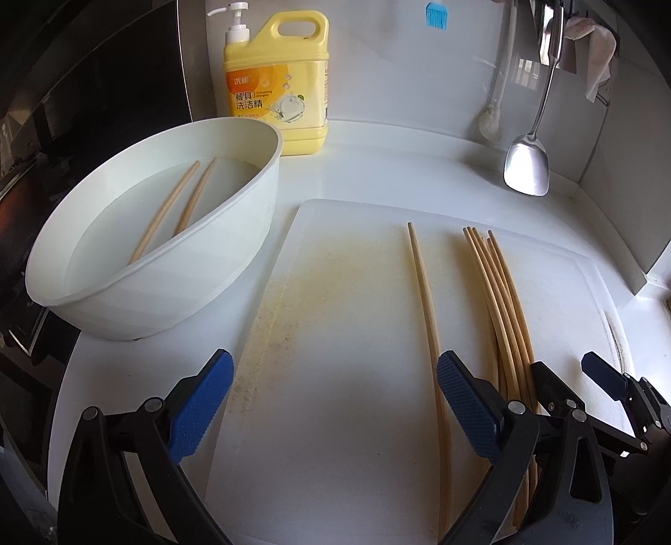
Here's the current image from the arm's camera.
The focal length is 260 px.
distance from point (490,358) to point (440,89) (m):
0.385
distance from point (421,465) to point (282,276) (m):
0.152
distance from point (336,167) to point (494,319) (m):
0.263
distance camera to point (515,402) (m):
0.063
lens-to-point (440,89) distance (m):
0.294
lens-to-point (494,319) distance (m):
0.151
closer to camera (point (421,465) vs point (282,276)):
point (421,465)
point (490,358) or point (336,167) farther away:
point (336,167)
